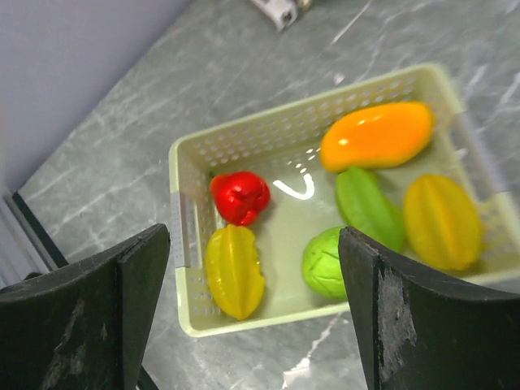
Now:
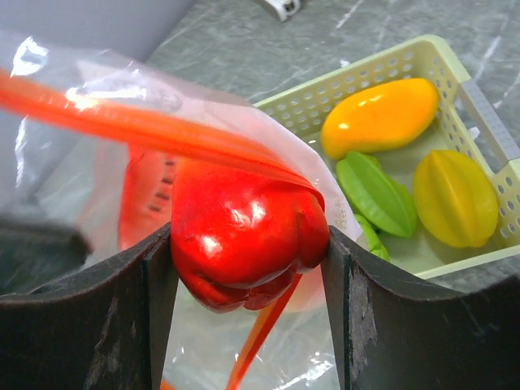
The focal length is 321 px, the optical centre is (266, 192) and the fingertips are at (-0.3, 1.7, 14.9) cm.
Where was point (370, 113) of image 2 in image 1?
[369, 131]
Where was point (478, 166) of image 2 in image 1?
[465, 194]
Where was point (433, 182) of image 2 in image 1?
[422, 204]
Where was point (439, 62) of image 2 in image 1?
[437, 89]
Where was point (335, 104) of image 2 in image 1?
[335, 119]
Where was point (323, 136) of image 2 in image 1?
[323, 150]
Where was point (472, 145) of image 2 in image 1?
[462, 173]
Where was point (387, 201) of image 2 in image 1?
[378, 218]
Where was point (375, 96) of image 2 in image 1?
[375, 116]
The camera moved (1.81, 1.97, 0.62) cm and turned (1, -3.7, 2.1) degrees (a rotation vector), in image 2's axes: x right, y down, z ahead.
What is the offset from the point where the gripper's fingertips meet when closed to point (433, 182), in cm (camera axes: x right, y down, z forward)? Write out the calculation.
Same point in image 1: (422, 204)
Lens distortion: small
Corrected for the turn = (422, 204) rotated by (-1, 3.7, -2.1) degrees = (449, 204)
Disparity in y = 204 - 182 = 22 px
Pixels from centre = 204 - 192 = 12 px
Depth = (focal length * move down - pixels from centre * move ahead) / disparity = (321 * 1.97 - 12 * 0.62) / 22 = (632.37 - 7.44) / 22 = 624.93 / 22 = 28.4 cm
Right of the camera ≈ 15.0 cm
Down from the camera ≈ -0.9 cm
From the fingertips = (right, down, depth) - fingertips = (15.0, -0.9, 28.4) - (-0.3, 1.7, 14.9) = (15.3, -2.6, 13.5) cm
Between the fingers? no
